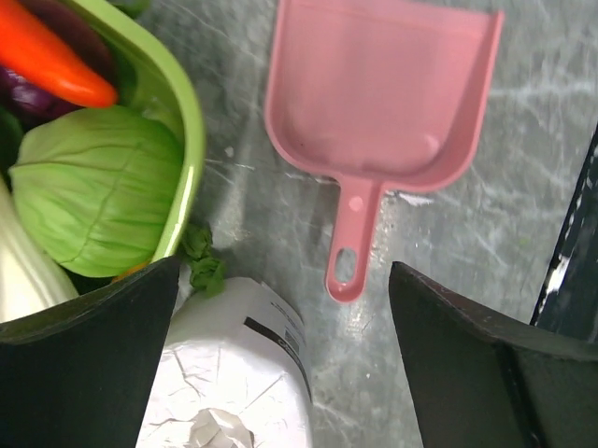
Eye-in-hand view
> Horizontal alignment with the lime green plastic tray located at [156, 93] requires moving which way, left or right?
left
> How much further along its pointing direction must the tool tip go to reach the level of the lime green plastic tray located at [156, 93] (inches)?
6 inches
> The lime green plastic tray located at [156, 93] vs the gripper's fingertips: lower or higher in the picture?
higher
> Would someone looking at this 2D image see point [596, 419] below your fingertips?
yep
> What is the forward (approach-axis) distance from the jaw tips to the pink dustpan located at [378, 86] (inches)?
6 inches
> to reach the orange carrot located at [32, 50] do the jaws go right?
nope
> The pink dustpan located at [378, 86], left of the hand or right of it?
right
